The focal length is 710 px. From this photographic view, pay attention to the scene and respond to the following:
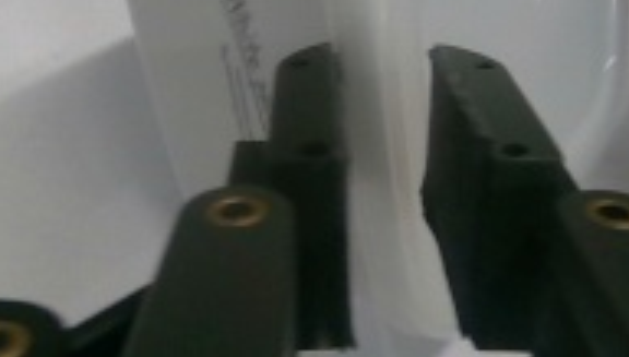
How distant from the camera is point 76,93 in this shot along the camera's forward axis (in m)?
0.17

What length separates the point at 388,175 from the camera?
12.2 centimetres

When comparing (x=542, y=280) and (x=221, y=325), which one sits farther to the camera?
(x=542, y=280)

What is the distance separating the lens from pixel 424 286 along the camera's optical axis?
0.13m

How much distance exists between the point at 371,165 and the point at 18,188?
0.259 ft

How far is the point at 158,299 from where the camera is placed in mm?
63

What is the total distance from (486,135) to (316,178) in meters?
0.02

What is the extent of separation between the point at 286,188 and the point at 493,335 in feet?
0.11

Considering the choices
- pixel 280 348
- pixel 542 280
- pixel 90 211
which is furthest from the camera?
pixel 90 211

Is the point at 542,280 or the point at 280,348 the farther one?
the point at 542,280

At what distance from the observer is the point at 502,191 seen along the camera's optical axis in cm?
8.2

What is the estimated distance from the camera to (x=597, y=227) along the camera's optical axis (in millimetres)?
73

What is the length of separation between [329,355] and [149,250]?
49 mm

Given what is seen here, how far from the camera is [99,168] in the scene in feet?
0.54

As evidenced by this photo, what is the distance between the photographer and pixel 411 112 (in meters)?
0.12

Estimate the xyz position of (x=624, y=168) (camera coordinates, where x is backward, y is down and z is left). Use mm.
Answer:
(-269, -4, -119)

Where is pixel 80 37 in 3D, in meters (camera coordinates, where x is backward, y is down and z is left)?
(-0.177, -0.035, 0.058)

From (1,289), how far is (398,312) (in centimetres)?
7.7

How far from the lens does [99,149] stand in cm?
16.6

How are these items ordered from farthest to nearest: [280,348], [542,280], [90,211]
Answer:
[90,211]
[542,280]
[280,348]

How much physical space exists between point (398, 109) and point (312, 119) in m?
0.03

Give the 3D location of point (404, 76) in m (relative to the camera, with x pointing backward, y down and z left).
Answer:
(-0.118, -0.017, -0.015)
